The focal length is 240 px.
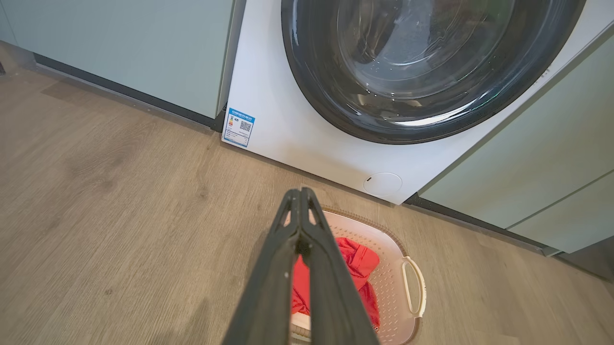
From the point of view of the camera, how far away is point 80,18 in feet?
1.539

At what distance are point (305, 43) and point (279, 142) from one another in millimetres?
275

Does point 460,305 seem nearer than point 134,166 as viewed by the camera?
No

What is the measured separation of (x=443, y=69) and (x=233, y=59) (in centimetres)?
43.9

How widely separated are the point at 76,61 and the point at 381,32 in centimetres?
70.8

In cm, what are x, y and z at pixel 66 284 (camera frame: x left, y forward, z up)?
(40.1, 37.3, -20.0)

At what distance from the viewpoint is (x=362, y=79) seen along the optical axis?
49.6 cm

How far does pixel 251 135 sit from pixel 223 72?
175 mm

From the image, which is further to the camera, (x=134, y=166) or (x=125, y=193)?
(x=134, y=166)

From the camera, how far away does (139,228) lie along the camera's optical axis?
472mm

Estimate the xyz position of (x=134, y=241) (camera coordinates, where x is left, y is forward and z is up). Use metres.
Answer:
(0.336, 0.454, -0.149)

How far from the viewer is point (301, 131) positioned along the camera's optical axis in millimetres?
604

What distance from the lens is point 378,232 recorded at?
0.514 metres

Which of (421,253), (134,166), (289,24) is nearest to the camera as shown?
(289,24)

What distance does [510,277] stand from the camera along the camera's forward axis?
81.8 centimetres

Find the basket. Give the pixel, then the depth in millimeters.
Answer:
[391, 288], 487 millimeters

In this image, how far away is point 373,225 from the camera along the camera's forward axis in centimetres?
50.7

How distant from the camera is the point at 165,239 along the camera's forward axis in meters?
0.477
